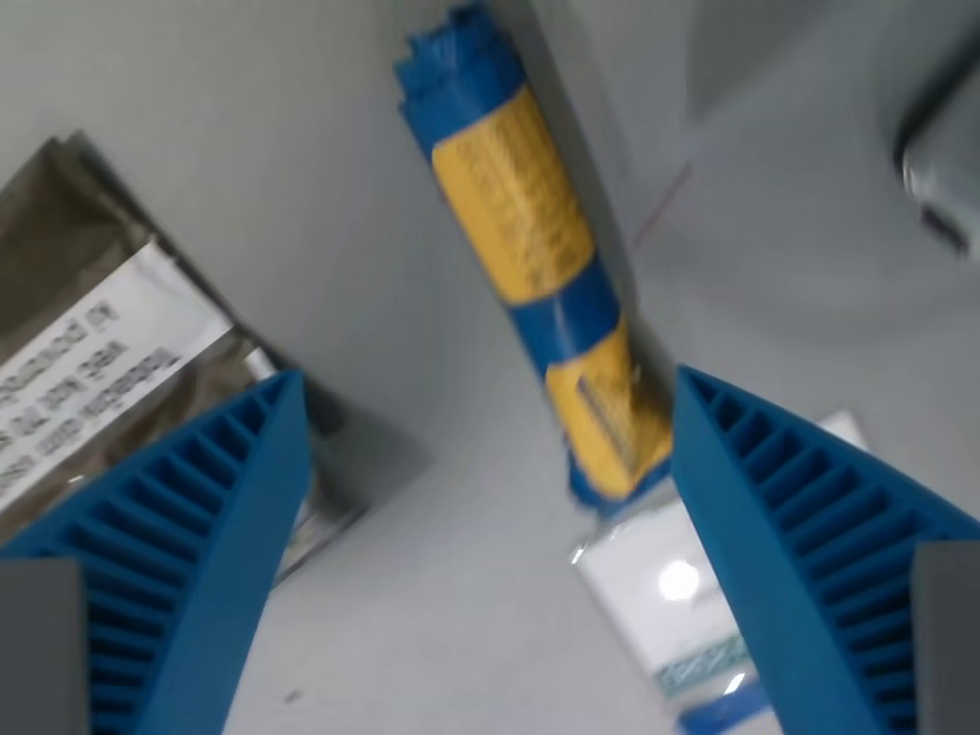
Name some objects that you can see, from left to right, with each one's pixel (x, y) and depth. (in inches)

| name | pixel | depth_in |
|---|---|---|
| brown package | [63, 233] | 11.2 |
| blue and yellow tube | [469, 104] | 9.5 |
| white plastic packet | [648, 568] | 13.0 |

